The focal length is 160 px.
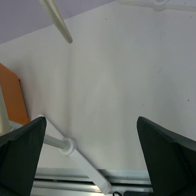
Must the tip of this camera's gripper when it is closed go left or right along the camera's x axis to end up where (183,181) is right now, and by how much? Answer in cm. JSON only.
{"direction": "right", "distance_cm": 4.7}

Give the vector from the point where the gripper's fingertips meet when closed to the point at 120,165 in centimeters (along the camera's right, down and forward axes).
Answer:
(7.1, 17.3, 31.0)

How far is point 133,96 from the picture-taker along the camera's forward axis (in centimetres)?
52.2

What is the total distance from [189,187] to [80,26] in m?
0.786

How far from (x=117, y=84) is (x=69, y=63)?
25.0cm

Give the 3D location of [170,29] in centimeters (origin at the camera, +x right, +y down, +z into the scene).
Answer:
(25.2, -23.7, 56.3)

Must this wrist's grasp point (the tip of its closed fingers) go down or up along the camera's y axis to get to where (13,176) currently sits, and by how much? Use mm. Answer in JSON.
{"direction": "down", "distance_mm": 23}

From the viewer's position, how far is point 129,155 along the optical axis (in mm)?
460

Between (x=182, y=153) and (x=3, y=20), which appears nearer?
(x=182, y=153)

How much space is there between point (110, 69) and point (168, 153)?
0.523 meters

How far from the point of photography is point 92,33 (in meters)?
0.702

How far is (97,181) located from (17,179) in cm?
40.3

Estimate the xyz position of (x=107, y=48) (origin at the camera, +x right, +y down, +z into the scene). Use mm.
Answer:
(39, -196, 637)

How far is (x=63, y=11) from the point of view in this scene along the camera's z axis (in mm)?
778

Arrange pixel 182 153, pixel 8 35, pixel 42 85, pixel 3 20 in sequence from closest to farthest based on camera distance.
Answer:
pixel 182 153, pixel 42 85, pixel 3 20, pixel 8 35

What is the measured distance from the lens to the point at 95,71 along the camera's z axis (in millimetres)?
619

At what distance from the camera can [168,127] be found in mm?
450

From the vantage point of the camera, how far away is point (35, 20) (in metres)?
0.822

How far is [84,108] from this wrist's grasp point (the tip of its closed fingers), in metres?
0.428

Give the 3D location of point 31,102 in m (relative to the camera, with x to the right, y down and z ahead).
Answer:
(-0.291, 0.021, 0.690)

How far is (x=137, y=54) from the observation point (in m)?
0.576

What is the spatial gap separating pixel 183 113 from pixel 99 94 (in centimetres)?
27.1

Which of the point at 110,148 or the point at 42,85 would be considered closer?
the point at 110,148

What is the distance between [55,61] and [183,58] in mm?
516

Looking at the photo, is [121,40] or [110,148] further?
[121,40]

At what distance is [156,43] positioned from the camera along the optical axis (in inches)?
22.21

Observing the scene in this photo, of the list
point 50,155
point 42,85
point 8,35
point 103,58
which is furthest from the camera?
point 8,35
